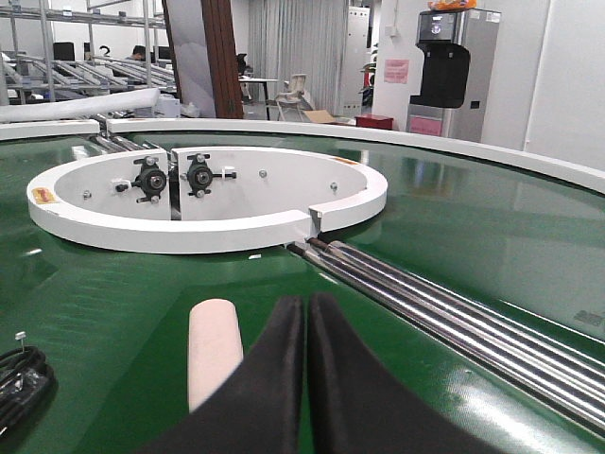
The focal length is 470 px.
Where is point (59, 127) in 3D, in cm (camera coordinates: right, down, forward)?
(-74.1, -25.5, 143.3)

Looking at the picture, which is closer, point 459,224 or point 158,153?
point 459,224

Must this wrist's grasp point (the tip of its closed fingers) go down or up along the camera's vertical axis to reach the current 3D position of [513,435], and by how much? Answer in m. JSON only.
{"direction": "down", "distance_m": 0.136}

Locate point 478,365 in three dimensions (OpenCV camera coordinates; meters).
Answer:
(0.160, 0.140, 0.426)

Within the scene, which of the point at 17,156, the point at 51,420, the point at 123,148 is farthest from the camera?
the point at 123,148

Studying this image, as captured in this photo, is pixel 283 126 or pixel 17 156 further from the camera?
pixel 283 126

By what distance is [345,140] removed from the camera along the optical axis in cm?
163.4

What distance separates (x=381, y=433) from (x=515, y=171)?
4.314ft

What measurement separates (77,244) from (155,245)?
0.117 metres

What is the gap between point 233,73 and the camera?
209.8 cm

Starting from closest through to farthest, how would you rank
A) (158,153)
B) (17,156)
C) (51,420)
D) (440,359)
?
(51,420), (440,359), (158,153), (17,156)

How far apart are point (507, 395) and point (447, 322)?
0.373 feet

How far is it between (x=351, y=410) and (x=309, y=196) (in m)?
1.059

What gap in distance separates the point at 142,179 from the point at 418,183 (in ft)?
2.049

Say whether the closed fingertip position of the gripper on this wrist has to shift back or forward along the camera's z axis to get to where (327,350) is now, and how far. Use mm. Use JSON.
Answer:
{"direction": "back", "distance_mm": 32}

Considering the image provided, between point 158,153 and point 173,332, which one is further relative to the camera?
point 158,153

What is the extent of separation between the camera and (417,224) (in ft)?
2.635

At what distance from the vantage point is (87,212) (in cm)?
65.4

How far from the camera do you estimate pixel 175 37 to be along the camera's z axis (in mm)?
2316

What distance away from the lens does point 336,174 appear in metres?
1.072

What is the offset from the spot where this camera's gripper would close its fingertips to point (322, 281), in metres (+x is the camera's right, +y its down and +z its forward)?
(0.025, 0.057, 0.451)

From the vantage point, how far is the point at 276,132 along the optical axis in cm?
174.9

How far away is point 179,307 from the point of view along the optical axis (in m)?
0.497

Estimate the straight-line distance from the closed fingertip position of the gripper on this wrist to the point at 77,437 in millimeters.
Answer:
291

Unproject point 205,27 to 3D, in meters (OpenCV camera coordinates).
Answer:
(-0.410, -0.776, 1.990)

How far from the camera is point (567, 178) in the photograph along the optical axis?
1.133 metres

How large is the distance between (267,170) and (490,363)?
0.821 metres
